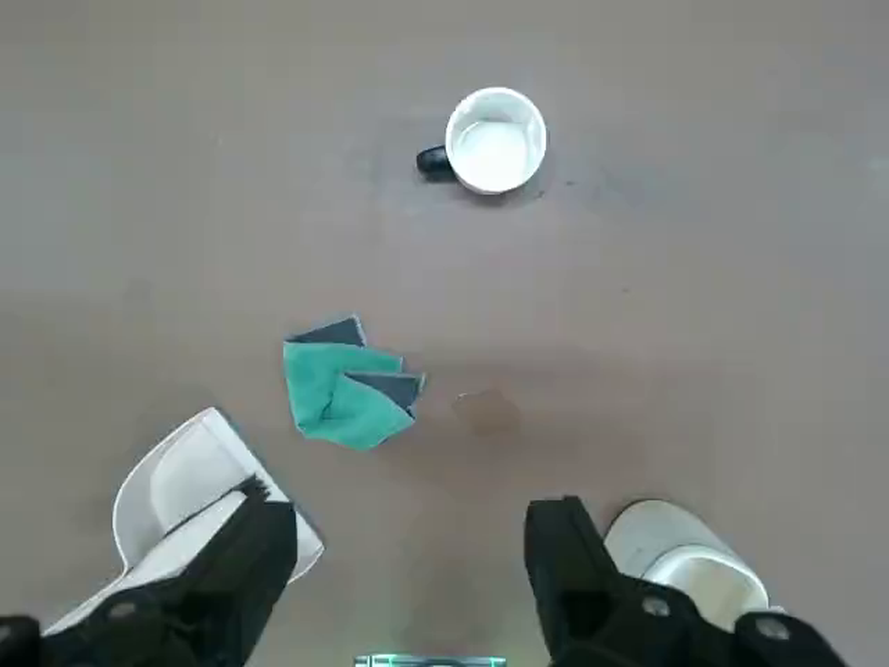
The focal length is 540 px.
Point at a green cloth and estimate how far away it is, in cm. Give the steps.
Pixel: (335, 409)
Opposite edges: (348, 345), (348, 446)
Apparent size = 446 - 345 = 101 px
True size ~ 11.9 cm
Depth = focal length * true size / apparent size = 540 * 11.9 / 101 = 63.6 cm
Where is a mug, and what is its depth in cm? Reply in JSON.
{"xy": [495, 135], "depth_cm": 57.7}
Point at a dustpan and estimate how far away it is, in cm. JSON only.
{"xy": [202, 459], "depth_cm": 64.5}
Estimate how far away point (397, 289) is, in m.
0.61
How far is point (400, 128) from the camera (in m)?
0.58
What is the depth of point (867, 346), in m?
0.63
